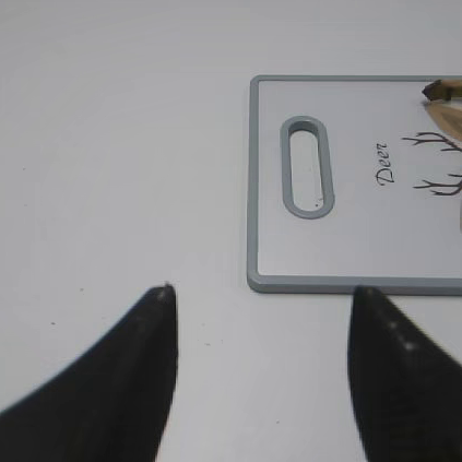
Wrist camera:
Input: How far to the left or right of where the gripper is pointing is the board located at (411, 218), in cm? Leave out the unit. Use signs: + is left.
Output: -11.6
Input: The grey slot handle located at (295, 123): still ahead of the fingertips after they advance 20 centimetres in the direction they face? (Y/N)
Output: Y.
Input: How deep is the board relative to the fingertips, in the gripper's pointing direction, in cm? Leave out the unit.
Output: 27.1
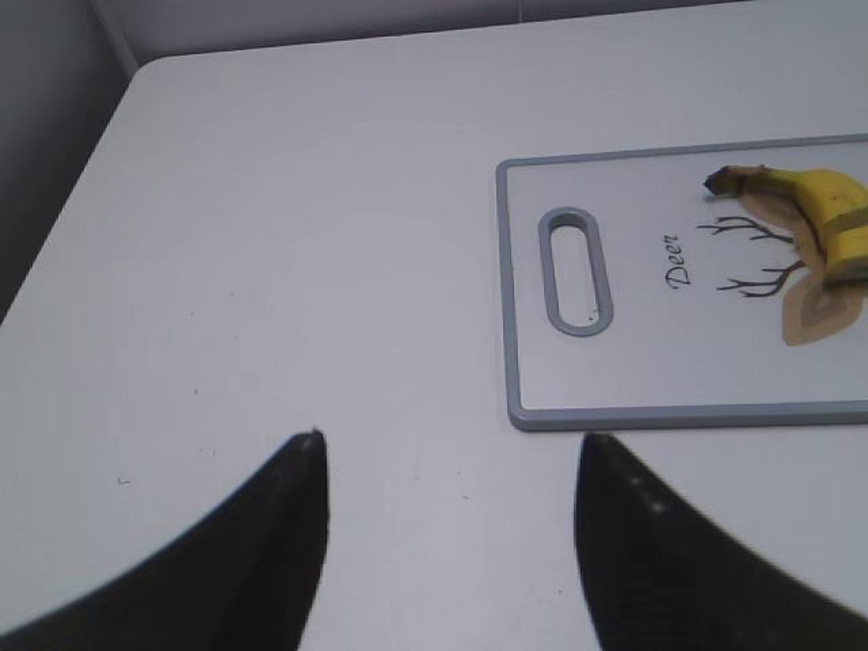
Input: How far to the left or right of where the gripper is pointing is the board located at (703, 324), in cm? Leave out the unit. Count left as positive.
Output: -15.2
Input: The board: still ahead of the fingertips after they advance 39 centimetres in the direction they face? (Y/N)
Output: N.
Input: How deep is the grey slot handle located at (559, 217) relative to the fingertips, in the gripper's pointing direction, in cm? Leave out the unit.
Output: 35.7
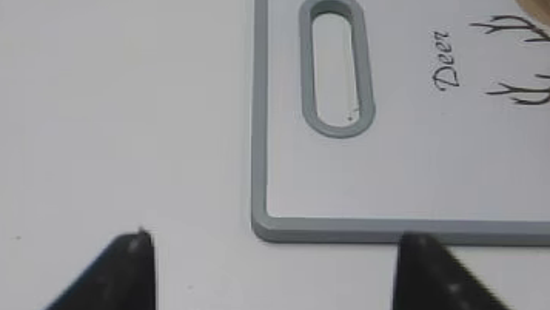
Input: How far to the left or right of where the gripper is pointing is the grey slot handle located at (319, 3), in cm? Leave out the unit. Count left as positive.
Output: -3.3
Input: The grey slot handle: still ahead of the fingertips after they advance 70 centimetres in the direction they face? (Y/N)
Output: N.
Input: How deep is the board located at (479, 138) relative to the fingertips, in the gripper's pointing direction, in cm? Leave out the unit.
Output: 27.1
